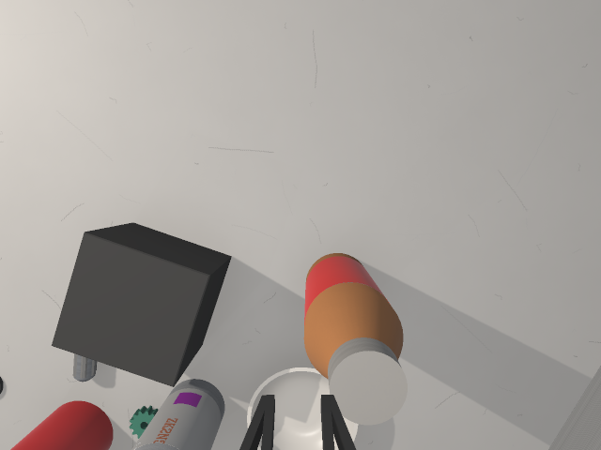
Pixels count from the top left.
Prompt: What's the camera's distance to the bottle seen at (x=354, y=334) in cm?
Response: 16.4

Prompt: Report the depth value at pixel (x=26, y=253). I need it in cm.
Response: 30.7

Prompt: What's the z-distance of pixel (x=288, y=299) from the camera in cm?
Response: 30.6

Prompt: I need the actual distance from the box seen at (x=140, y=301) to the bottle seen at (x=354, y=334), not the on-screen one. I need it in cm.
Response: 14.5

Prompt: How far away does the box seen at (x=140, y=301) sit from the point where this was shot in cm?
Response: 23.9

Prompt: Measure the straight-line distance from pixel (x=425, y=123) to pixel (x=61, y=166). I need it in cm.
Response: 28.7

